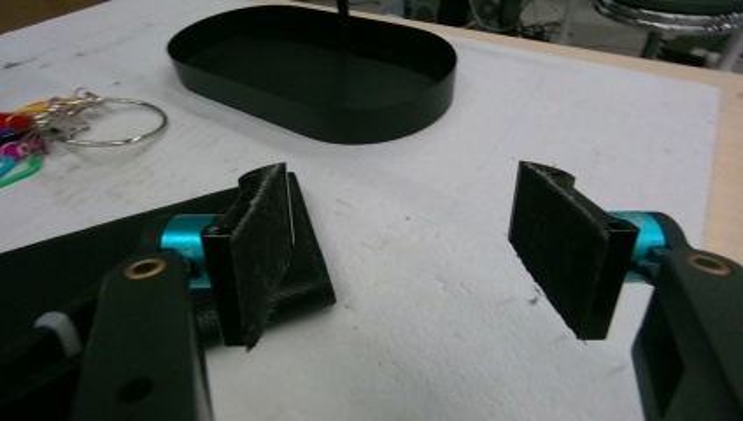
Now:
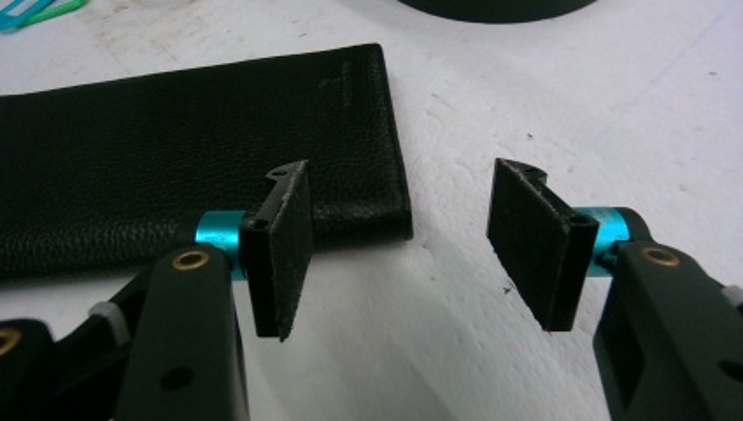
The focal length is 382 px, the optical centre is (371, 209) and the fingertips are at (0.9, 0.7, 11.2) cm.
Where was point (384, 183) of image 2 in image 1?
[310, 267]
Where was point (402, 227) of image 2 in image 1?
[328, 295]
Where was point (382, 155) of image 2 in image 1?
[306, 248]
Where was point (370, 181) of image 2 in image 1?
[300, 268]
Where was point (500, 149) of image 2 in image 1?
[389, 231]
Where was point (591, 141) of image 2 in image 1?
[447, 214]
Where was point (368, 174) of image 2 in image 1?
[298, 263]
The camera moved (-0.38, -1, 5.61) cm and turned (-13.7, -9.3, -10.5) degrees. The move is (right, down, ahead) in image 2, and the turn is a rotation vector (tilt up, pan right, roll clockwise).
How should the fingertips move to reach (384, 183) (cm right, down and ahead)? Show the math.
In image 1: (310, 267)
Lens distortion: small, but the shift is too small to rely on once the turn is undone
Estimated depth ≈ 12.3 cm
Right of the camera = (x - centre x) * depth / focal length = (384 - 371) * 12.3 / 382 = 0.4 cm
Down from the camera = (y - centre y) * depth / focal length = (183 - 209) * 12.3 / 382 = -0.8 cm
From the fingertips = (right, down, depth) - fingertips = (0.4, -0.8, 12.3) - (0.9, 0.7, 11.2) = (-0.5, -1.5, 1.1) cm
Would closing now pinch that exact spot? maybe
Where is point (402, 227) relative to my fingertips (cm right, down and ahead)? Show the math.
In image 1: (328, 295)
Lens distortion: small
With the camera's turn undone = (328, 295) rotated by (13.7, 9.3, 10.5) degrees = (384, 199)
Parallax in y = 199 - 227 = -28 px
Pixels from centre = 199 - 209 = -10 px
Depth = (focal length * move down - pixels from centre * move ahead) / parallax = (382 * (-1) - (-10) * 5.61) / (-28) = (-382 - (-56.1)) / (-28) = -325.9 / (-28) = 11.6 cm
Right of the camera = (x - centre x) * depth / focal length = (402 - 371) * 11.6 / 382 = 0.9 cm
Down from the camera = (y - centre y) * depth / focal length = (227 - 209) * 11.6 / 382 = 0.5 cm
From the fingertips = (right, down, depth) - fingertips = (0.9, 0.5, 11.6) - (0.9, 0.7, 11.2) = (0.0, -0.2, 0.4) cm
Would closing now pinch that exact spot? yes
